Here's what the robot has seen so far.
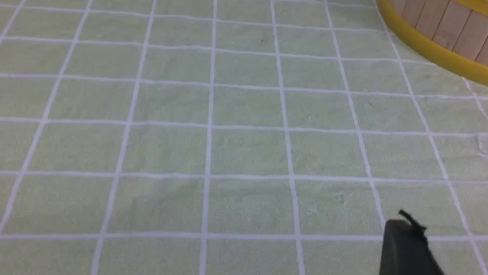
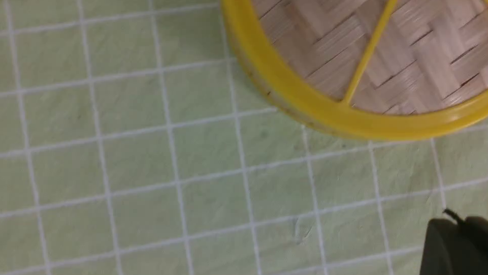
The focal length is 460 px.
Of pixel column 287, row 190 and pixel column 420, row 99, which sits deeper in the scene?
Farther: pixel column 287, row 190

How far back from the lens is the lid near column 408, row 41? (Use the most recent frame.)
It's about 10.4 in away.

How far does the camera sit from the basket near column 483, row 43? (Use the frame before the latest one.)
That's 12.7 in.

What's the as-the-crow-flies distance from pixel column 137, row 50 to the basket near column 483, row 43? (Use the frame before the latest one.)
9.8 in or so.

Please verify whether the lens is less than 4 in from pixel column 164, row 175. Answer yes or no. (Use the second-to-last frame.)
no

